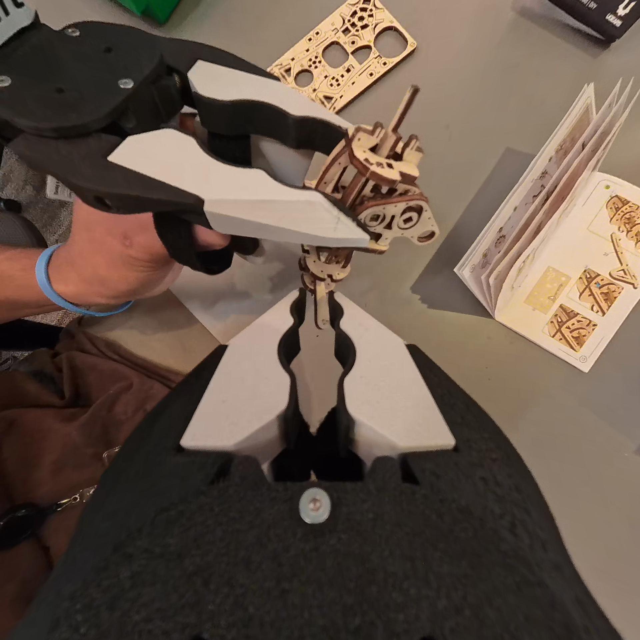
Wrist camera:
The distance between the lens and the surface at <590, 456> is 24.4 cm.
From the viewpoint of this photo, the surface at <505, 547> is 4.5 cm away.
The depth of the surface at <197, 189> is 9.8 cm.
